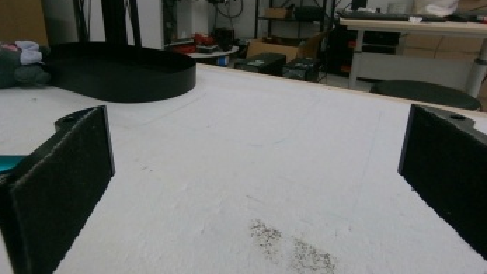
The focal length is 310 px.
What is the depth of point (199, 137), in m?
0.284
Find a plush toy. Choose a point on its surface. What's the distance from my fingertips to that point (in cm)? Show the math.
Where the fingertips would meet: pixel (246, 122), depth ≈ 11.2 cm
Plush toy: pixel (7, 66), depth ≈ 38.7 cm
Forward = object depth - fingertip depth = 38.7 - 11.2 = 27.5 cm
Right of the fingertips ≈ -28.4 cm
Down from the fingertips ≈ -5.5 cm
Straight-line distance = √(forward² + right² + down²) = √(27.5² + (-28.4)² + (-5.5)²) = 39.9 cm
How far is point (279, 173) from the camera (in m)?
0.229
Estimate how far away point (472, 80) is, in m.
1.456
